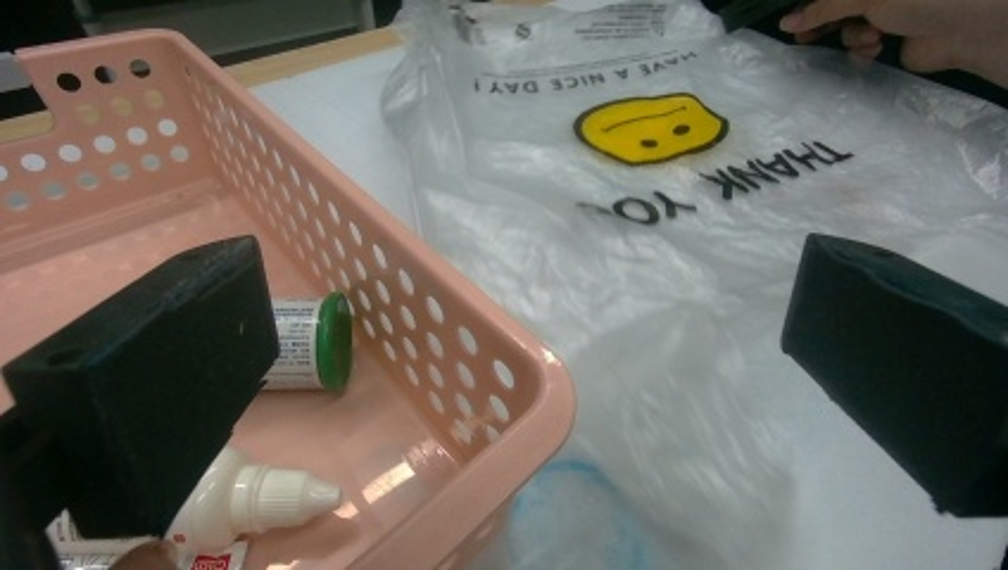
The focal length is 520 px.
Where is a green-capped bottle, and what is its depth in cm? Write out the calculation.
Location: (317, 345)
Edge pixels: (307, 387), (310, 302)
Span in the image = √((310 − 307)² + (387 − 302)²) = 85 px
True span ≈ 3.1 cm
Depth = focal length × true span / span in the image = 520 × 3.1 / 85 = 19.0 cm
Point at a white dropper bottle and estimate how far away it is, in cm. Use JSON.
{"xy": [255, 499], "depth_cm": 15.5}
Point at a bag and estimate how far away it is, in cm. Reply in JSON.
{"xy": [716, 238], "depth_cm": 28.9}
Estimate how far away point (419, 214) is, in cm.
29.5
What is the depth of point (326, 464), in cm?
18.6
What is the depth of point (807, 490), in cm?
18.9
